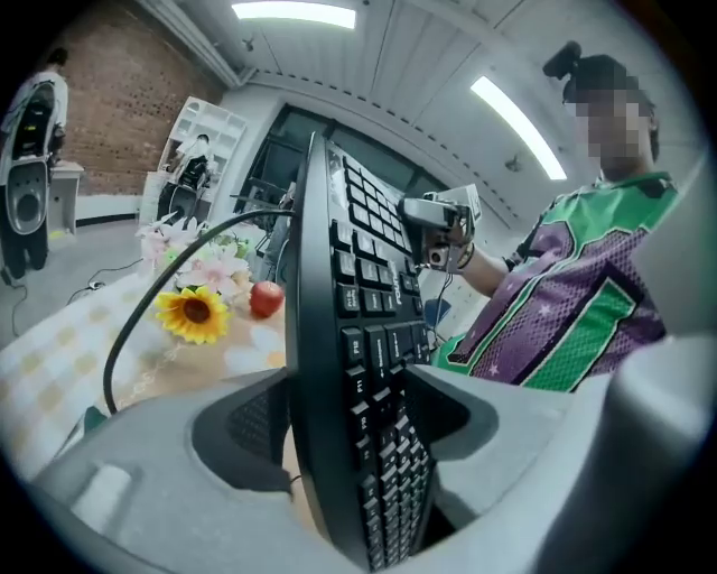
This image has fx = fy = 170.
> depth of the spot at pixel <248, 341>
0.29 meters.
> distance from camera to the spot at pixel <413, 153>?
2.26 meters.
> Need depth of the spot at pixel <299, 141> from the camera.
2.31 meters.
> Depth to the spot at pixel <374, 168>, please.
2.58 meters.
> The spot at pixel <219, 320> is how far from the spot at pixel <505, 207>?
4.09 meters.
> Depth estimate for the spot at pixel <505, 207>, please.
2.44 meters.
> Given 4.1 meters, is the spot at pixel <207, 187> nearer the camera than that? True or false?
True.
